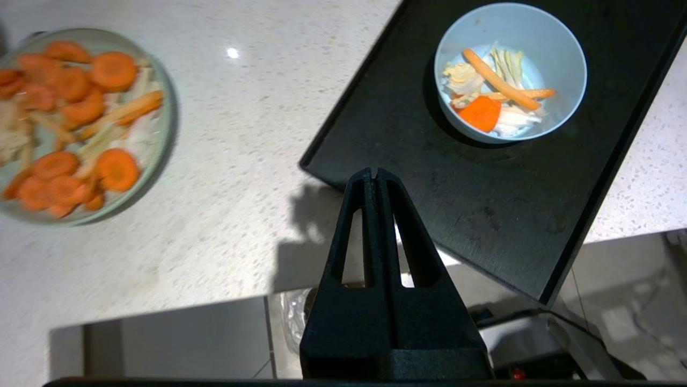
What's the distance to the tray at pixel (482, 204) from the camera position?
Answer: 321 mm
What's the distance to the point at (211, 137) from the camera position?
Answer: 344 mm
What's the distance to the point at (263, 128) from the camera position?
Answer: 343 mm
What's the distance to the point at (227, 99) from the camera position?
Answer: 350 mm
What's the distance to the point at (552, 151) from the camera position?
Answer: 324 mm
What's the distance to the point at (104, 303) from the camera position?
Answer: 324 mm
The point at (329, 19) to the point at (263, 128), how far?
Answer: 132 mm
